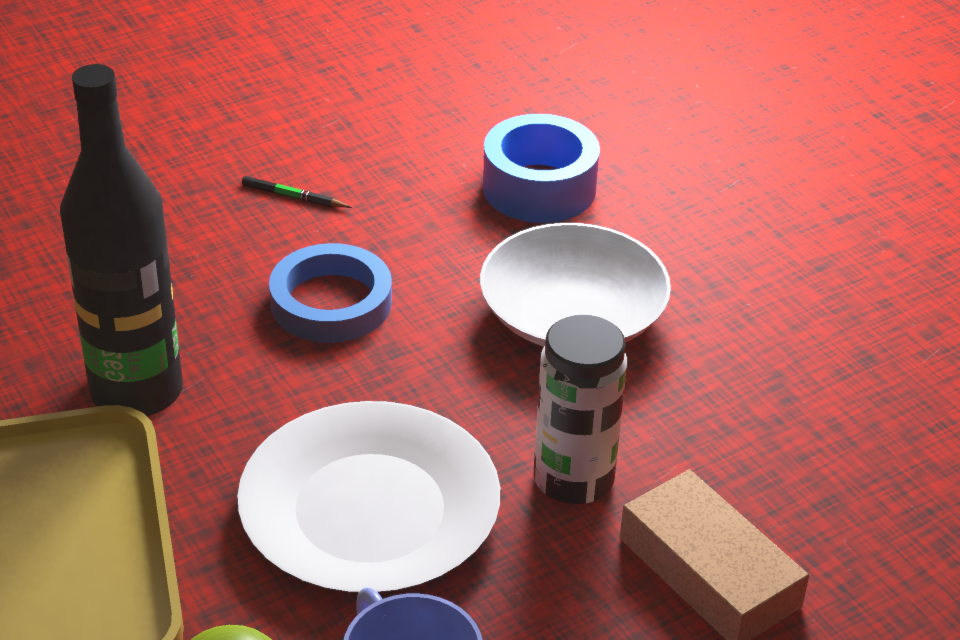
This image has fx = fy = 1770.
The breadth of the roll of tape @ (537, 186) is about 0.1 m.
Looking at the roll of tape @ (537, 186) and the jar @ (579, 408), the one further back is the roll of tape.
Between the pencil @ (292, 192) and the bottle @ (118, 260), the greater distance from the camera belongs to the pencil.
